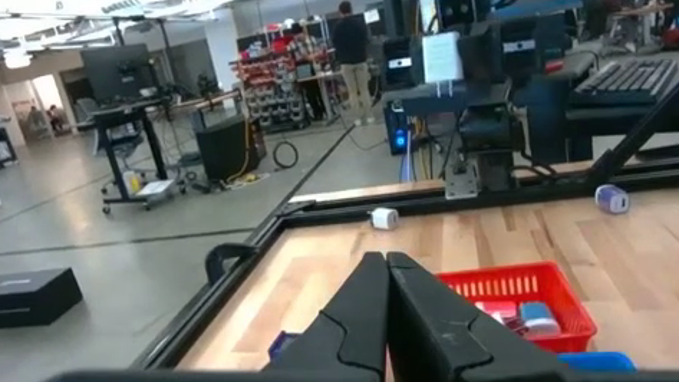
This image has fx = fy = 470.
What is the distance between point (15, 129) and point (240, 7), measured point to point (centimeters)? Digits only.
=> 291.0
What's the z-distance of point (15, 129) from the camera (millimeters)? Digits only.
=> 5250
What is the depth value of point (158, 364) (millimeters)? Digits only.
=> 474
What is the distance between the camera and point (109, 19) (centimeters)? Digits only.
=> 504.6
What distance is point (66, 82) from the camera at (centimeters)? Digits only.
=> 523.6
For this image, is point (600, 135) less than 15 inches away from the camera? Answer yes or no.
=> no
